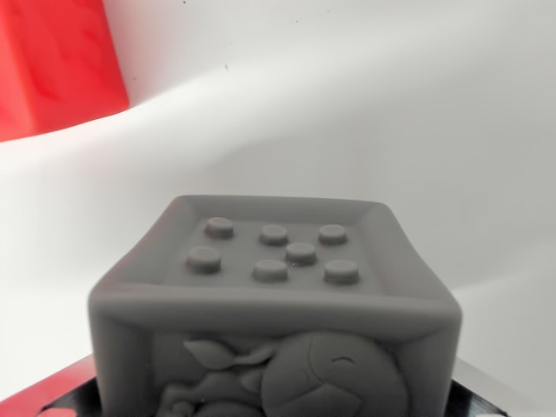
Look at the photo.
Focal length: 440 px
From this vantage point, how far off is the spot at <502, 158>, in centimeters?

13.8

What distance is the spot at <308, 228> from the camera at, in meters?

0.107

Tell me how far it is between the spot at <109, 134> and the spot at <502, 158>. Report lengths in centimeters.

12.2

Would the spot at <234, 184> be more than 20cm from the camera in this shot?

no

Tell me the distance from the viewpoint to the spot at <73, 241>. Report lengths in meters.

0.146

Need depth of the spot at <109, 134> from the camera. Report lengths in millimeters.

136

